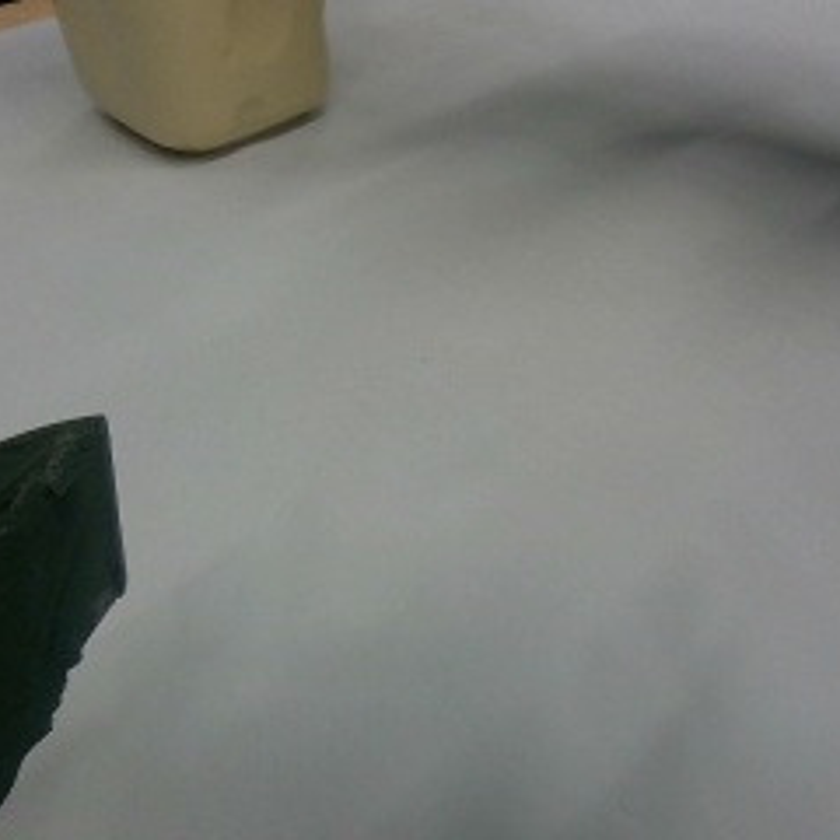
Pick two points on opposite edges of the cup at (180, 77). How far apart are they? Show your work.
True size ~ 9.4 cm
Endpoints: (82, 77), (327, 77)
Apparent size = 327 - 82 = 245 px
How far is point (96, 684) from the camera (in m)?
0.149
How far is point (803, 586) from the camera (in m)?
0.169
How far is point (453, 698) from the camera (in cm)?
14.9
